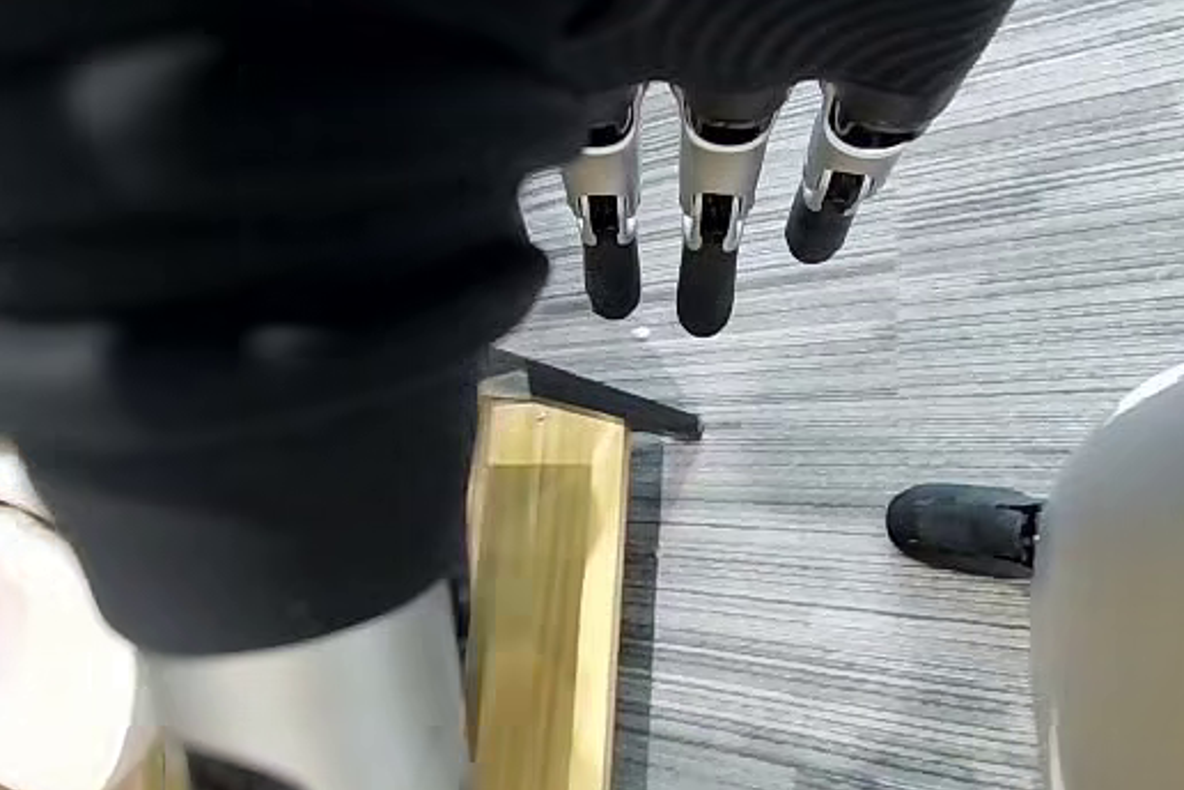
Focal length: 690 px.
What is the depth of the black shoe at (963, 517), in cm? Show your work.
Real size ~ 6.3 cm
Edges: (955, 568), (969, 484)
Size in pixels = sqrt((969 - 955)**2 + (568 - 484)**2) = 85 px
Depth = focal length * real size / size in pixels = 690 * 6.3 / 85 = 51.1 cm
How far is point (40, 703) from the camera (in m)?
0.251
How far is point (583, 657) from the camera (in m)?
0.556
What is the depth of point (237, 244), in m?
0.043
